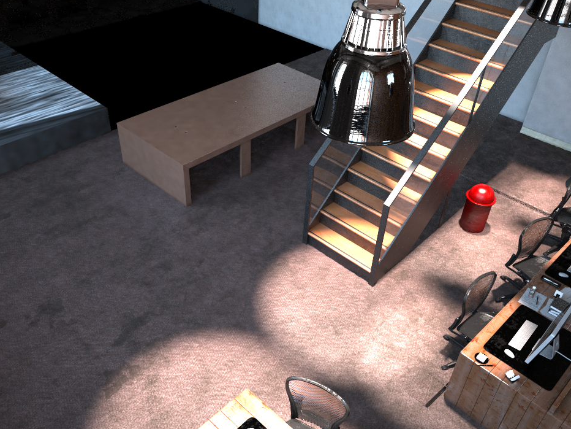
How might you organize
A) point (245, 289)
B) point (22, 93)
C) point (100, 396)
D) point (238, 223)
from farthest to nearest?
point (22, 93), point (238, 223), point (245, 289), point (100, 396)

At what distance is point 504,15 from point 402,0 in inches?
180

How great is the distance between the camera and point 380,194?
23.8ft

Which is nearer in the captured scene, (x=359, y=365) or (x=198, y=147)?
(x=359, y=365)

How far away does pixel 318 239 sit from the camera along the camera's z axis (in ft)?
23.9

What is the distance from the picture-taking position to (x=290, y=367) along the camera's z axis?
589cm

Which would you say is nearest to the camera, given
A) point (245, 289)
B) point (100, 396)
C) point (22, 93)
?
point (100, 396)

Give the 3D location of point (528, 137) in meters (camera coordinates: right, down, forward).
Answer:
(4.54, -1.43, 10.19)

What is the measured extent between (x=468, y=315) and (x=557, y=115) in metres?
5.11

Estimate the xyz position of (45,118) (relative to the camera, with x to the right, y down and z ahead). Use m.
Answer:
(-3.99, -1.59, 9.00)

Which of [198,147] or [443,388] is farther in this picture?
[198,147]

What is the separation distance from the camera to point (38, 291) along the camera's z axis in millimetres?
6589

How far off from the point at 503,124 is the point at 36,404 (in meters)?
9.18

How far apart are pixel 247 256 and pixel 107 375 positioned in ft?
7.74

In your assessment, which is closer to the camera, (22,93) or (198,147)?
(198,147)

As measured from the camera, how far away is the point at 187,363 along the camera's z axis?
586 centimetres

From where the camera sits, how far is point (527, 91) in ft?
33.9

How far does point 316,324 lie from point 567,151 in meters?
6.35

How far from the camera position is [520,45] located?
6932mm

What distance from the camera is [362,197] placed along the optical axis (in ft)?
24.0

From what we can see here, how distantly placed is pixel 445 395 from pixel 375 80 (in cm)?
453

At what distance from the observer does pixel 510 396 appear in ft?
16.4

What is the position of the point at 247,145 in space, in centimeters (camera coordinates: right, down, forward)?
(-60, -107, 844)
